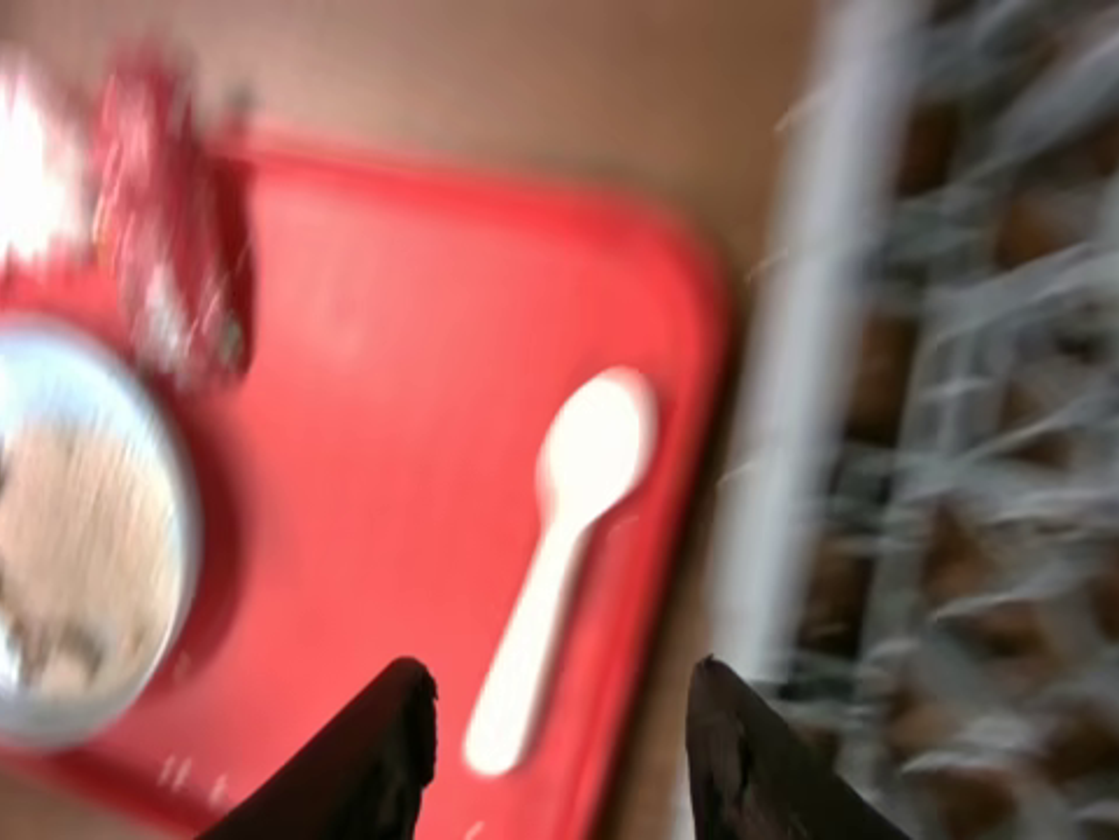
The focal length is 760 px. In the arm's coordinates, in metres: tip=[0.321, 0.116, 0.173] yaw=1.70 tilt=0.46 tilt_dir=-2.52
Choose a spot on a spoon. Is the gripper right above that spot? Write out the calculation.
Spoon: pixel (597, 442)
Spot straight below the gripper: (678, 500)
Gap right in the picture ≈ -0.030 m
Gap up in the picture ≈ 0.020 m
Picture right, in the arm's axes = (cos(yaw), sin(yaw)) = (cos(1.70), sin(1.70)) = (-0.129, 0.992)
Picture up, in the arm's axes = (-sin(yaw), cos(yaw)) = (-0.992, -0.129)
Move = gap right × picture right + gap up × picture up = -0.030 × (-0.129, 0.992) + 0.020 × (-0.992, -0.129) = (-0.016, -0.032) m
New position = tip + move = (0.321, 0.116) + (-0.016, -0.032) = (0.305, 0.084) m
Length of the move = √((-0.016)² + (-0.032)²) = 0.036 m
Lined up (within 0.02 m)? 0.036 ≥ 0.02, so no
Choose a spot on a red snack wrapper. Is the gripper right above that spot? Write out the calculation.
Red snack wrapper: pixel (157, 199)
Spot straight below the gripper: (678, 500)
Gap right in the picture ≈ -0.206 m
Gap up in the picture ≈ 0.116 m
Picture right, in the arm's axes = (cos(yaw), sin(yaw)) = (cos(1.70), sin(1.70)) = (-0.129, 0.992)
Picture up, in the arm's axes = (-sin(yaw), cos(yaw)) = (-0.992, -0.129)
Move = gap right × picture right + gap up × picture up = -0.206 × (-0.129, 0.992) + 0.116 × (-0.992, -0.129) = (-0.088, -0.219) m
New position = tip + move = (0.321, 0.116) + (-0.088, -0.219) = (0.233, -0.103) m
Length of the move = √((-0.088)² + (-0.219)²) = 0.236 m
Lined up (within 0.02 m)? 0.236 ≥ 0.02, so no
